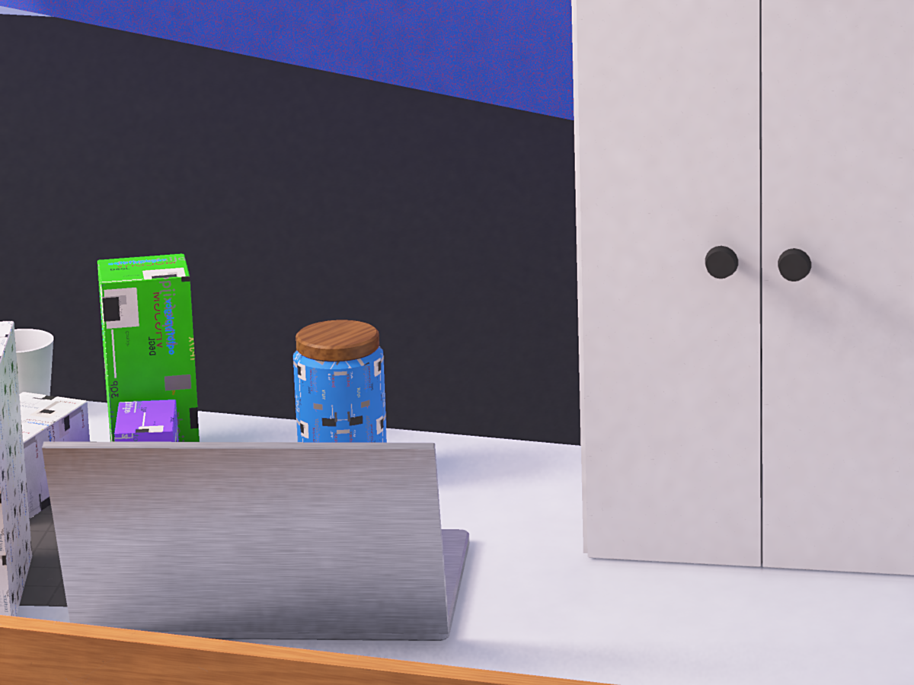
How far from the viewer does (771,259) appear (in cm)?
284.3

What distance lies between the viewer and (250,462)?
272.2 cm

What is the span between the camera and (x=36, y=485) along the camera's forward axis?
309.8 centimetres

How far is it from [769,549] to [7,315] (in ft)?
10.724

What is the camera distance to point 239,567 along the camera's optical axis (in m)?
2.787

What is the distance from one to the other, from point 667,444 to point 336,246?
3443 mm

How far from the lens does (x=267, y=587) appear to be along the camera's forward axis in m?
2.798

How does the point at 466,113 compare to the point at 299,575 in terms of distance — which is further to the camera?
the point at 466,113

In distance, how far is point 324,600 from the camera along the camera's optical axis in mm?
2801

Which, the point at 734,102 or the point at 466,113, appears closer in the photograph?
the point at 734,102

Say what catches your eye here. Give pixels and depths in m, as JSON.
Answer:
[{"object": "jar", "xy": [340, 383], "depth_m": 3.080}, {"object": "box", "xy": [149, 336], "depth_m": 3.154}]

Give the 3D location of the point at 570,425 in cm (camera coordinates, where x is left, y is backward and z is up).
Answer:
(-17.9, -542.7, -13.0)

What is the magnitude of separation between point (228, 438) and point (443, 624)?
52.7 cm

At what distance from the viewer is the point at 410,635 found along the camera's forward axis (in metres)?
2.818

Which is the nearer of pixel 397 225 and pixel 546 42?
pixel 397 225

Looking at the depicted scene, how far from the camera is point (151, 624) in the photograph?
283.1cm

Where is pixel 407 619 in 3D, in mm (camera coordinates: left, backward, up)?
(41, -2807, -225)

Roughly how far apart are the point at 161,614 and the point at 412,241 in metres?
3.545
